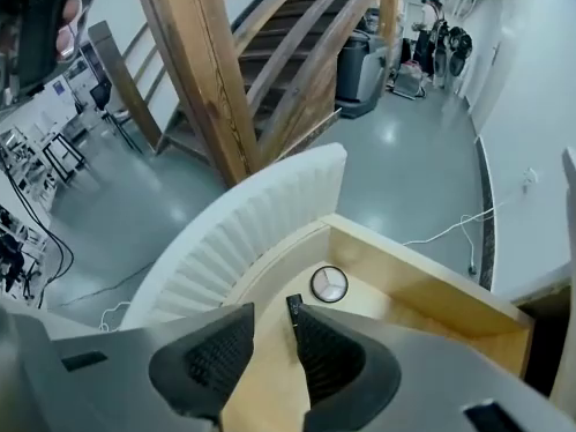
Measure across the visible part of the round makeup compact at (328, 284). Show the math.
True size ~ 5.1 cm
Edges: (309, 284), (348, 284)
Size in the image = 348 - 309 = 39 px
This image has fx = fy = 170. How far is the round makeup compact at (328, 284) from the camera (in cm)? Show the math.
Distance = focal length * true size / size in the image = 170 * 5.1 / 39 = 22.2 cm
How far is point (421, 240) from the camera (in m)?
0.751
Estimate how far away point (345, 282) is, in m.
0.217
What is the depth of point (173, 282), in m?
0.089
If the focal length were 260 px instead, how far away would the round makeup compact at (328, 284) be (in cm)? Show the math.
Distance = focal length * true size / size in the image = 260 * 5.1 / 39 = 34.0 cm
